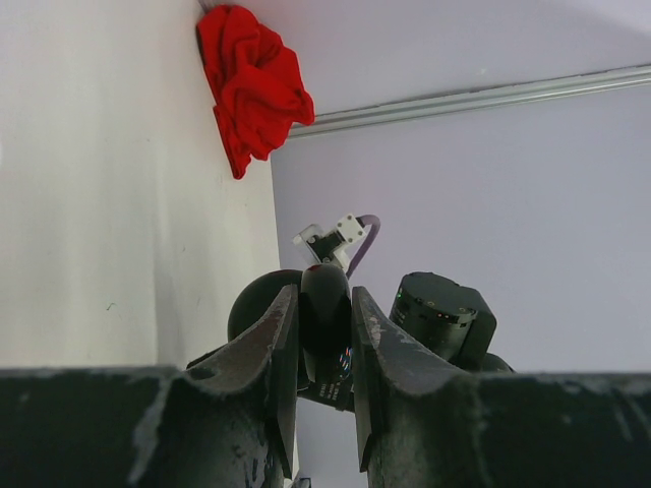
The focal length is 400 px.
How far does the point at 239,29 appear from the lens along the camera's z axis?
501mm

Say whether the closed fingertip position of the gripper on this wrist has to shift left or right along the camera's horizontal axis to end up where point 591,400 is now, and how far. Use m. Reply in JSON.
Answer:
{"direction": "right", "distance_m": 0.024}

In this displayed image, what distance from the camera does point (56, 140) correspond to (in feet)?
0.796

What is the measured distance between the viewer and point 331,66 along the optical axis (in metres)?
0.691

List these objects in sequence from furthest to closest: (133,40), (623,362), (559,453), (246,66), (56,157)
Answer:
(623,362)
(246,66)
(133,40)
(56,157)
(559,453)

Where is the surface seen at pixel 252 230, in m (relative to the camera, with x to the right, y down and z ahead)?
(-0.125, -0.020, 0.628)

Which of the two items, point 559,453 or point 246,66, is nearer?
point 559,453

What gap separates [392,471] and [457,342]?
22.0cm

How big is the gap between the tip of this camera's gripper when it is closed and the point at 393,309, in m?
0.146

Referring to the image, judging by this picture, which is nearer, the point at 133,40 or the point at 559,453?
the point at 559,453

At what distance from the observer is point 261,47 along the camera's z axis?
1.725ft

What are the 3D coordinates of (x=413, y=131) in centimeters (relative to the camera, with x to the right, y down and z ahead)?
(17.2, -23.5, 83.4)

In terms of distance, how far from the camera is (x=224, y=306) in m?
0.475

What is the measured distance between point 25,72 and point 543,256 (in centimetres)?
81.3

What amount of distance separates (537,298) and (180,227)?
0.675 metres

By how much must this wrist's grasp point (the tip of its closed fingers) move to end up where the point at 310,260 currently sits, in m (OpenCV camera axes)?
(-0.014, -0.006, 0.158)

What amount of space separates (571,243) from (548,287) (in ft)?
0.316

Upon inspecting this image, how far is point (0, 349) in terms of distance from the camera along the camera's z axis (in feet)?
0.626

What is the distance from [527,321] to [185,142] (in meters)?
0.684

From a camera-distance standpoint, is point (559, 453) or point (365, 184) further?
point (365, 184)

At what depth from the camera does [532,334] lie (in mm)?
759

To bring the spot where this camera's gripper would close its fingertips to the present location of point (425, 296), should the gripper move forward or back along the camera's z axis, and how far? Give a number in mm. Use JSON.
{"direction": "forward", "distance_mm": 119}

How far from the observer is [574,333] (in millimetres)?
748

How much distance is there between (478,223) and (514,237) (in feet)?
0.241

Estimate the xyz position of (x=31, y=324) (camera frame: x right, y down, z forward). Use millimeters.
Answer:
(-160, 44, 209)

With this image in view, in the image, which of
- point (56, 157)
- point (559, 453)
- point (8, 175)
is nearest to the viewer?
point (559, 453)

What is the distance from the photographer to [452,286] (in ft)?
0.939
